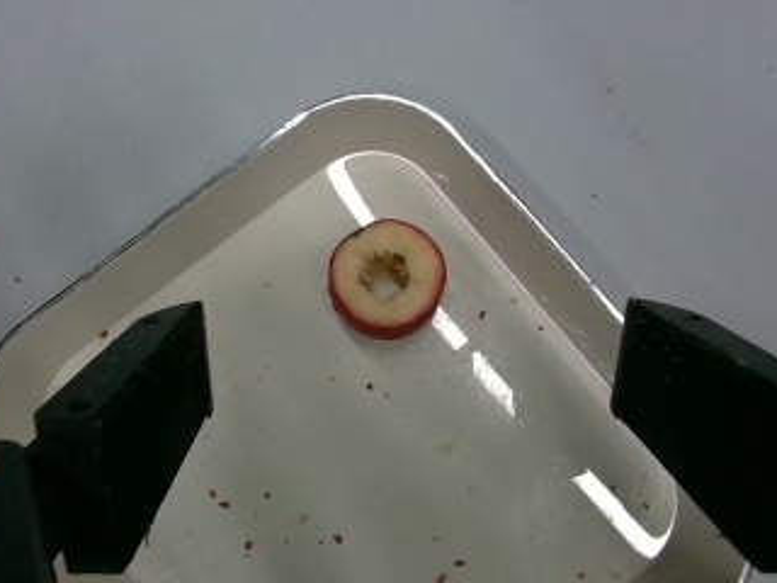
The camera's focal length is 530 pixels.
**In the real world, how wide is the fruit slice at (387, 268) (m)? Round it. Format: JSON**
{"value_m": 0.03}

